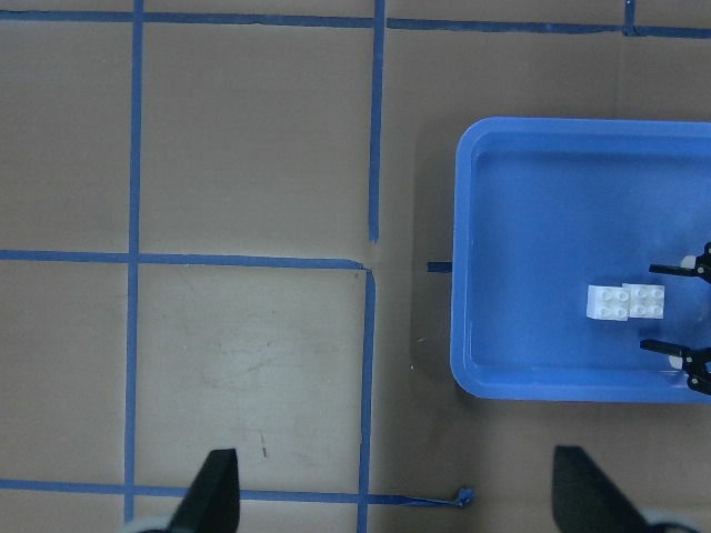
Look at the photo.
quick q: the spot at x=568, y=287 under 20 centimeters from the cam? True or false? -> False.
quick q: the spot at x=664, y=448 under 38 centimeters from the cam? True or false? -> False.
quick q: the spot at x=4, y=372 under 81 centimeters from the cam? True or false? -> True.
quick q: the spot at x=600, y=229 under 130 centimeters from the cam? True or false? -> True.
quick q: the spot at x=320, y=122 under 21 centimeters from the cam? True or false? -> False.
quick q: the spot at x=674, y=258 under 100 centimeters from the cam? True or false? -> True.
